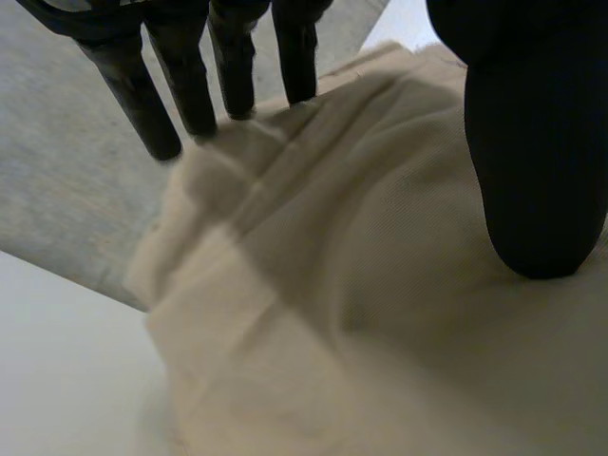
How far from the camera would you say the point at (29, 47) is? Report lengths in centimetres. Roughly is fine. About 42 centimetres.
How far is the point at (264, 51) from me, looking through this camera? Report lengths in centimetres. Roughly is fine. About 51 centimetres.
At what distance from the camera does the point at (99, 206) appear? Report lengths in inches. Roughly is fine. About 19 inches.
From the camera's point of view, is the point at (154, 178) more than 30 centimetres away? Yes.
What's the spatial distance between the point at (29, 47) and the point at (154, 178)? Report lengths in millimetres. About 193 millimetres.
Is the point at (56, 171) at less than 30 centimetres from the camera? No.
